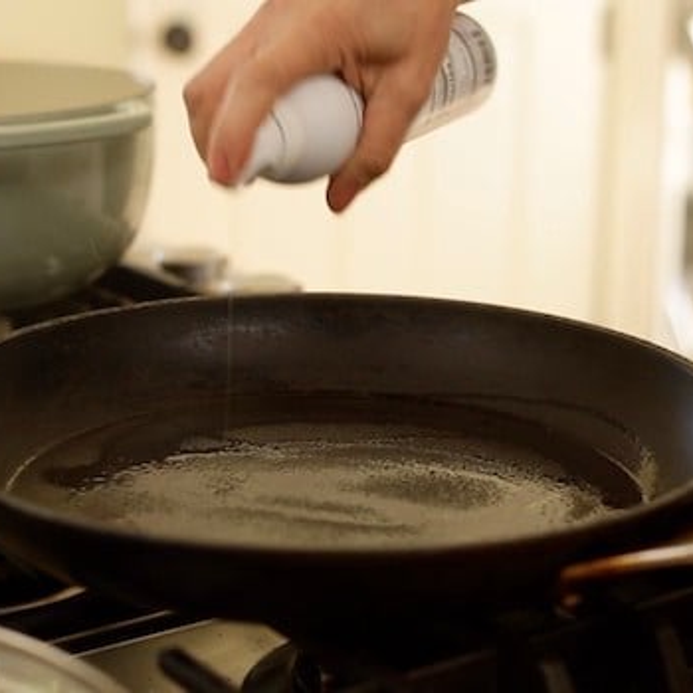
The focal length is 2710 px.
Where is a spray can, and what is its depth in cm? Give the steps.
Pixel: (339, 111)
Edges: (240, 177), (494, 58)
Apparent size = √((494 - 240)² + (177 - 58)²) = 280 px
Real size ≈ 11.4 cm
Distance = focal length · real size / apparent size = 2710 · 11.4 / 280 = 110.3 cm
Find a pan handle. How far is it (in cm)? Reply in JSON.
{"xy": [26, 131], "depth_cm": 125.5}
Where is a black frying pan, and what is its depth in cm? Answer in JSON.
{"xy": [321, 448], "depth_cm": 110.5}
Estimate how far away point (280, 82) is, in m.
1.075
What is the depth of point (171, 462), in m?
1.084
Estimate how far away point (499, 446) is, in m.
1.114
